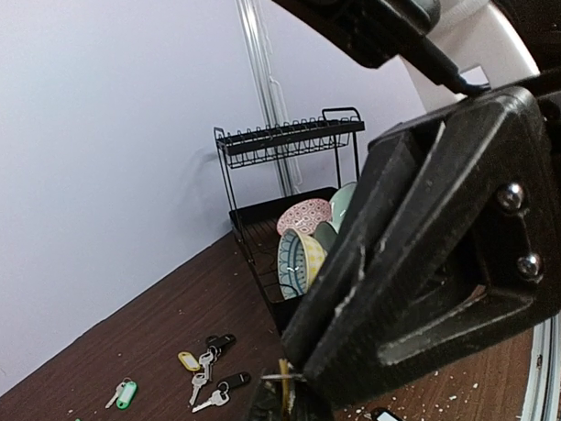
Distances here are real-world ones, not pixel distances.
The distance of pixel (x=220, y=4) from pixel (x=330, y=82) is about 0.372 metres.
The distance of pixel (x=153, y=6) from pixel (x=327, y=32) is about 0.702 metres.
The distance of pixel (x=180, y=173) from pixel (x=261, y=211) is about 0.219 metres.
